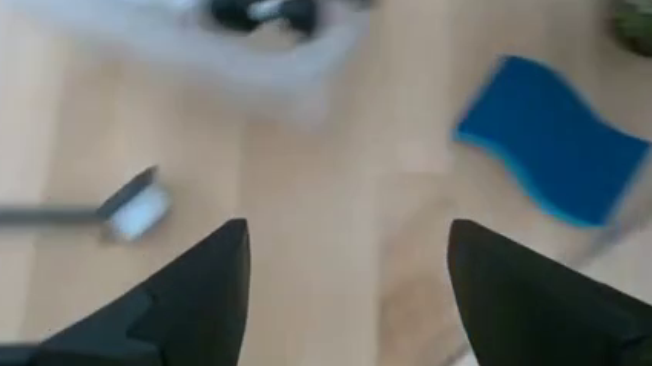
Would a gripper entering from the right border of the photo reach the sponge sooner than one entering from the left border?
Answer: Yes.
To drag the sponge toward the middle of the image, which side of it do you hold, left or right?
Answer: Left.
